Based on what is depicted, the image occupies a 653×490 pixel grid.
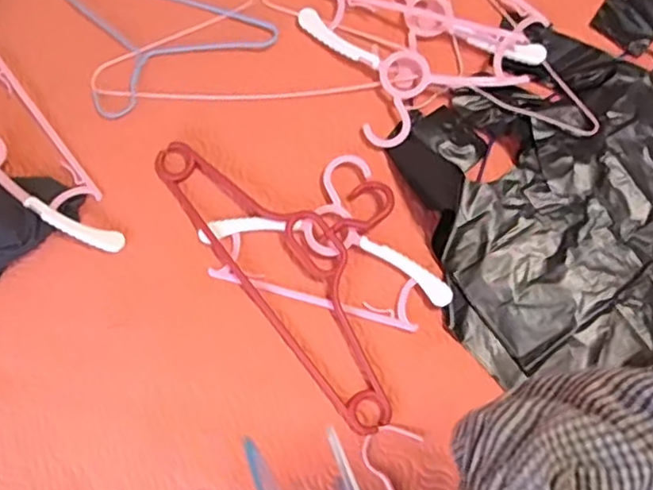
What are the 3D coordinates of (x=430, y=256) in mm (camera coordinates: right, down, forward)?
(116, 13, 701)

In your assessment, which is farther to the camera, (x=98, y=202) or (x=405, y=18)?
(x=405, y=18)

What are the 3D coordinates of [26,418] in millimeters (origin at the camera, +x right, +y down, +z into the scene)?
(-317, 183, 644)

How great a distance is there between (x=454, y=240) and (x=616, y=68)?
0.31 m

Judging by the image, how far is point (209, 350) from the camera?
0.67 m

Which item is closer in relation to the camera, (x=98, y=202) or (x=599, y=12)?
(x=98, y=202)

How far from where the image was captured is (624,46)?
0.80 meters

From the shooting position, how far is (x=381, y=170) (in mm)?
726

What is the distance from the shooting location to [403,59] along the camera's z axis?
2.487ft

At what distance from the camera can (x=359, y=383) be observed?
0.67 metres

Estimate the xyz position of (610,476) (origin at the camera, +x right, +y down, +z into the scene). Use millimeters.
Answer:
(127, 104, 283)

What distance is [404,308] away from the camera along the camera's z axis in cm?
68.1

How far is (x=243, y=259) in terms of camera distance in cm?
69.8

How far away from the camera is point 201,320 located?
679mm

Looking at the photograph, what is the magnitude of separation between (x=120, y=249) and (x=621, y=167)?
0.58 m

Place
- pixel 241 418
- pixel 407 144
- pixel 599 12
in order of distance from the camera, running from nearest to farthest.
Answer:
pixel 241 418 → pixel 407 144 → pixel 599 12

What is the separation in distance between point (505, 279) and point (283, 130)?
0.31m

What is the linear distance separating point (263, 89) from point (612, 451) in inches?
22.95

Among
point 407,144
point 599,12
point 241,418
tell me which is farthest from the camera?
point 599,12

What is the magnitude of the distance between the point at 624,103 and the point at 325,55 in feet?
1.19

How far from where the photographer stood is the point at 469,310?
0.69 metres

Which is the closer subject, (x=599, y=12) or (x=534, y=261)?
(x=534, y=261)

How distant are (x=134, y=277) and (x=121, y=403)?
13.7cm
